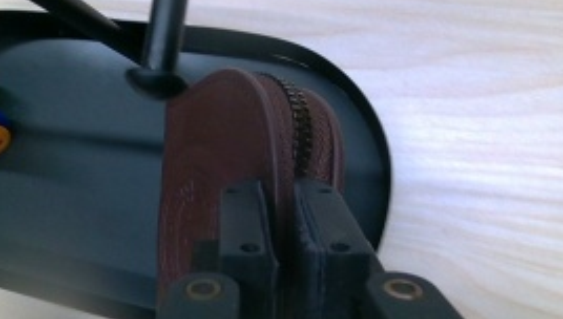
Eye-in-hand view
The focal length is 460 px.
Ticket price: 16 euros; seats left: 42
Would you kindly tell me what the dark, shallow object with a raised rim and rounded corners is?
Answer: A tray
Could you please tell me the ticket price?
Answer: 16 euros
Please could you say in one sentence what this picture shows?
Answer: The picture shows a gripper's black jaws at a brown zippered pouch in a dark tray on a pale, wood-grained surface.
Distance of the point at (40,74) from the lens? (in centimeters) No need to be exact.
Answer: It's 27 cm away.
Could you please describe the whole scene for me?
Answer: A brown zippered pouch stands in a dark tray with rounded corners, right by the black jaws of a gripper. The tray rests on a pale surface with a wood-like grain. Black rods reach in from the top, and a small orange and blue item shows at the left edge.
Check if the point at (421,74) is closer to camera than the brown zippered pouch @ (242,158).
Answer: no
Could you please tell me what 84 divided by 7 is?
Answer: 12
